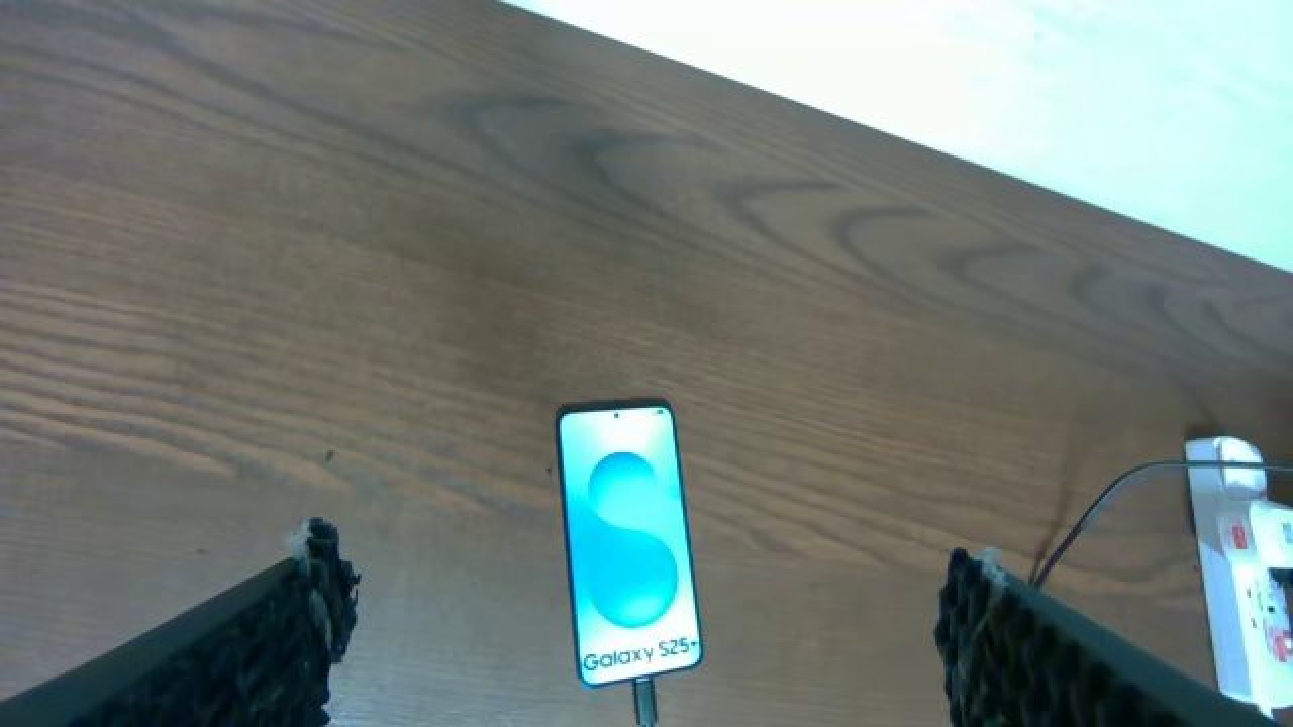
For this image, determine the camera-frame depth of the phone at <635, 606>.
about 383 mm
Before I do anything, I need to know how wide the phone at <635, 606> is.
about 75 mm
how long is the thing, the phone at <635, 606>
about 160 mm
